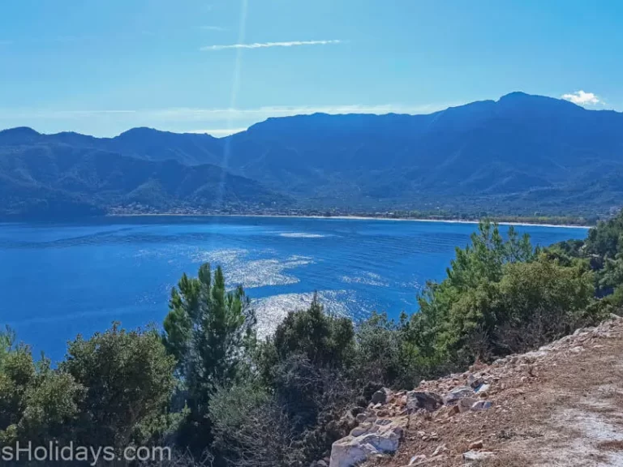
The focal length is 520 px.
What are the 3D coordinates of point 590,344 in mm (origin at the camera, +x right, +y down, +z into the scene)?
(4818, 1913, 8885)

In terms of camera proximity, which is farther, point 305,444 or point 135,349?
point 135,349

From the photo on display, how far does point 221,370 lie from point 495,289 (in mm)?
10923

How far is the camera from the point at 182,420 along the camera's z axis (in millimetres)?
15462

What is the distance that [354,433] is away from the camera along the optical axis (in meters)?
6.80

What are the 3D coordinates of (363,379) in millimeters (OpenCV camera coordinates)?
(1206, 3362, 11939)

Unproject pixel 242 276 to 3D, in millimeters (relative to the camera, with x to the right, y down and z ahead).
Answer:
(-8341, 5205, 63155)

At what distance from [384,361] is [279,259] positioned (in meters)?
61.7

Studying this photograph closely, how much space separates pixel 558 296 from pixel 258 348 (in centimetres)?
853

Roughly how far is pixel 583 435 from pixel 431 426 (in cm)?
165

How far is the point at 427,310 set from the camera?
799 inches

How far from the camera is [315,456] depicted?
8725 millimetres

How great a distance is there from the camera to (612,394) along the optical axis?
6.40 meters

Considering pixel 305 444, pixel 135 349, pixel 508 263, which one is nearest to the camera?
pixel 305 444

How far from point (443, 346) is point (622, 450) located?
28.3 feet

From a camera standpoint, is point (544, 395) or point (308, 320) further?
point (308, 320)

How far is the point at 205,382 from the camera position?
19.7 meters

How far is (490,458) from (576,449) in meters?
0.88

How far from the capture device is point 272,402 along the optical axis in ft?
36.4

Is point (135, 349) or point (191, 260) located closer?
point (135, 349)

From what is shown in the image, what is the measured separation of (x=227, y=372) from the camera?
20003mm

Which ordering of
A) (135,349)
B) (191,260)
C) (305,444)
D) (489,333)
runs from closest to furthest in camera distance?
(305,444)
(135,349)
(489,333)
(191,260)

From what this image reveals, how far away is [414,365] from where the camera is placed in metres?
13.7
